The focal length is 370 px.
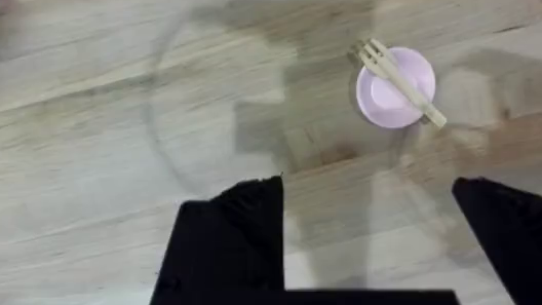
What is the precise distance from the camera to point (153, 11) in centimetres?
36.9

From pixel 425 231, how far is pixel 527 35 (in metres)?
0.228

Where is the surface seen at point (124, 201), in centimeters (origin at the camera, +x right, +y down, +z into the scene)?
(-15.8, 5.4, 41.1)

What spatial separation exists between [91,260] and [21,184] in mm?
110

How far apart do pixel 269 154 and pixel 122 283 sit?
0.744 ft

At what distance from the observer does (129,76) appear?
383 mm

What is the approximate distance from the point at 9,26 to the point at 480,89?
1.555ft

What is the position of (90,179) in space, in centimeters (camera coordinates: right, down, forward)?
(-19.2, 2.9, 40.6)

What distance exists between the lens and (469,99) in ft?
1.256

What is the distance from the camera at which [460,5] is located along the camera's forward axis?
14.30 inches

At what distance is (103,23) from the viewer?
37.2cm

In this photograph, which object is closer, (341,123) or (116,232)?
(341,123)

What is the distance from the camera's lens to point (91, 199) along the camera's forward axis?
0.411 meters

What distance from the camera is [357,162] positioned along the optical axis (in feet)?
1.308

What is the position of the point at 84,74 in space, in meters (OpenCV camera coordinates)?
(-0.186, -0.078, 0.383)

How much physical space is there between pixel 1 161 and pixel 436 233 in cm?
47.8

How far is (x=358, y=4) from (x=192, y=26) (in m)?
0.164

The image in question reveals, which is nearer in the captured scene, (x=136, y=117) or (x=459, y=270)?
(x=136, y=117)

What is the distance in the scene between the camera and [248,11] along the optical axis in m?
0.368

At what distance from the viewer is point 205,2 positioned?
14.43 inches

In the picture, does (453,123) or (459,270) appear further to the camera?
(459,270)
